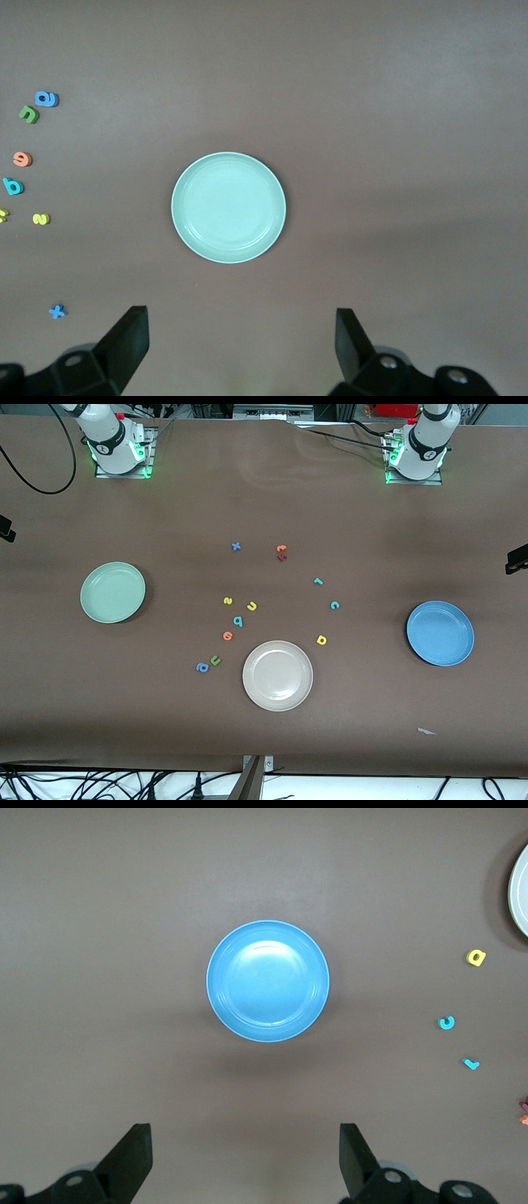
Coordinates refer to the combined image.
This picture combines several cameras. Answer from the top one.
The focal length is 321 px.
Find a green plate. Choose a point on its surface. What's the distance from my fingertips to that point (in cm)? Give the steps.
Where the fingertips would meet: at (245, 315), depth ≈ 16.4 cm
Green plate: at (227, 207), depth ≈ 57.5 cm
Forward = object depth − fingertip depth = 57.5 − 16.4 = 41.1 cm
Right of the fingertips ≈ -5.7 cm
Down from the fingertips ≈ -4.5 cm
Straight-line distance = √(forward² + right² + down²) = √(41.1² + (-5.7)² + (-4.5)²) = 41.7 cm
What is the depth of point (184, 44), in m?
0.53
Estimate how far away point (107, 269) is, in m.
0.61
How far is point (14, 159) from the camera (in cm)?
55.7
